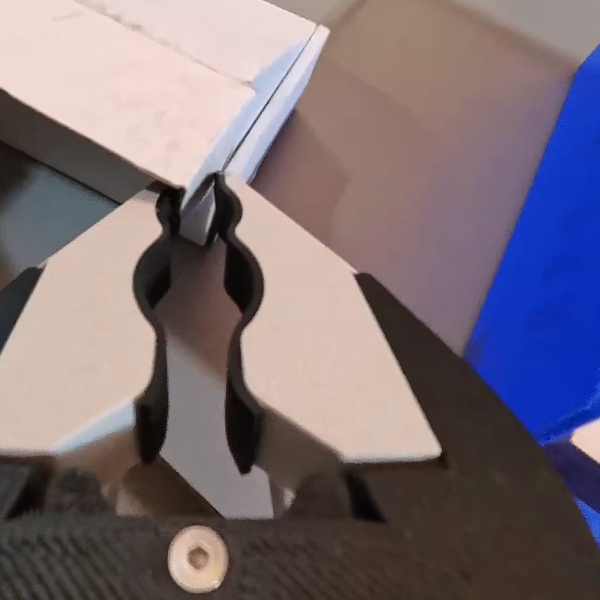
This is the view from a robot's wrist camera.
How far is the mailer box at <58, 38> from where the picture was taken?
roughly 11.8 centimetres
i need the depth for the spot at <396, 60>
roughly 29.6 centimetres
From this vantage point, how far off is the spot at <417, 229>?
roughly 25.8 centimetres
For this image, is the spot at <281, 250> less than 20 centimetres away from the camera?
yes
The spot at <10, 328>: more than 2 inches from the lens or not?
yes
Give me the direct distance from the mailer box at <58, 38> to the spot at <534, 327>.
roughly 17.4 centimetres
